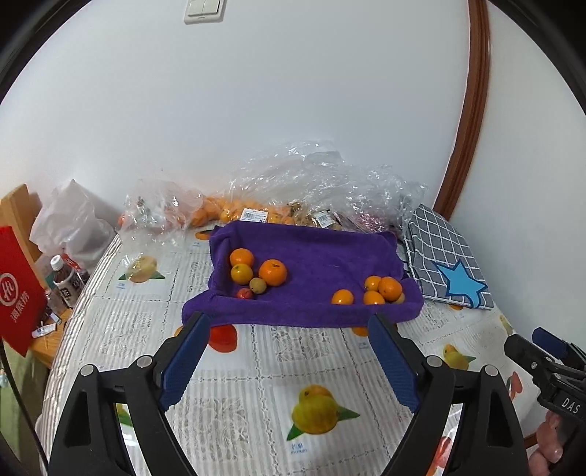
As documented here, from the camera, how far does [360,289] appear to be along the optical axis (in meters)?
0.370

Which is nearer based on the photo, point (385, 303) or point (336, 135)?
point (385, 303)

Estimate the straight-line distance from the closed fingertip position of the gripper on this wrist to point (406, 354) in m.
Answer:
0.073

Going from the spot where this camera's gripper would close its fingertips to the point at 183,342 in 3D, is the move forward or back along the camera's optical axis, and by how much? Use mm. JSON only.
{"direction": "back", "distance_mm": 49}

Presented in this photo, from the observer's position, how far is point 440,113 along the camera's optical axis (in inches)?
18.69

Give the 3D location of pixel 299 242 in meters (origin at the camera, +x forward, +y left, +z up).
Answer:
(0.452, -0.019, 0.023)

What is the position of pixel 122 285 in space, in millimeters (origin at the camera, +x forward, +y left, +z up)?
(293, 274, -52)

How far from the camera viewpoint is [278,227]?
443 millimetres

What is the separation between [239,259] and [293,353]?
0.553ft

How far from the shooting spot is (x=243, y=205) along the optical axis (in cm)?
49.3

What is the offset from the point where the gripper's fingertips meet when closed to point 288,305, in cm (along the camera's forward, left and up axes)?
(15.3, 0.1, -3.1)

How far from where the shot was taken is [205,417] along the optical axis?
17.6 cm

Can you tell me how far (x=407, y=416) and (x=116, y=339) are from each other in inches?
15.26

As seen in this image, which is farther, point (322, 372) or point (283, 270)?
point (283, 270)

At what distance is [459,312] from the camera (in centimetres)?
34.5

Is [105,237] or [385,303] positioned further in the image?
[105,237]

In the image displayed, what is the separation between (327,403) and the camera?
0.209 meters

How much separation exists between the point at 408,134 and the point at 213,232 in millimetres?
589

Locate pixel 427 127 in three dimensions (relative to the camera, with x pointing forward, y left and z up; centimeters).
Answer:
(50.7, -41.9, 38.1)

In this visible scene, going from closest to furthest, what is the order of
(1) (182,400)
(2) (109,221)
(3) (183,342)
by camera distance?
(3) (183,342), (1) (182,400), (2) (109,221)

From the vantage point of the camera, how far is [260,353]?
25.7cm

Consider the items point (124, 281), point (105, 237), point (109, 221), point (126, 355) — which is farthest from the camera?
point (109, 221)

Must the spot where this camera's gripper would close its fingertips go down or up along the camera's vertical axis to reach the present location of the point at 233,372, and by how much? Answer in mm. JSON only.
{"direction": "down", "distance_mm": 102}

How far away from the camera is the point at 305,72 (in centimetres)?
39.6

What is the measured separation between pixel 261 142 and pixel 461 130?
0.651 meters

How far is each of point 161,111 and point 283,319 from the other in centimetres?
52.4

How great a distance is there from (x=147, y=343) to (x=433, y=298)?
0.476m
